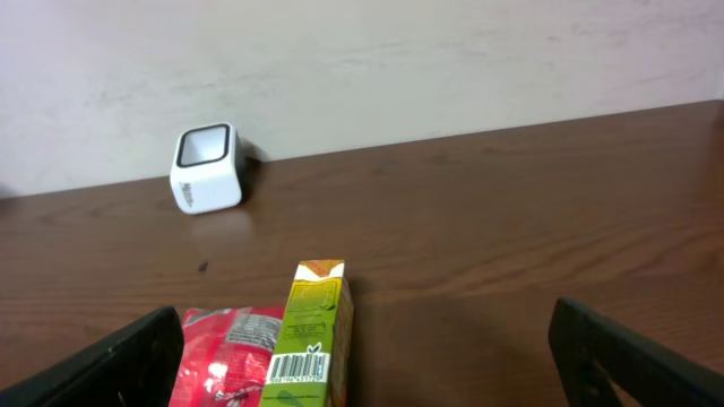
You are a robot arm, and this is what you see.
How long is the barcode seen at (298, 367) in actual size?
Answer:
3 cm.
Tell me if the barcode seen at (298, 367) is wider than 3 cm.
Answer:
No.
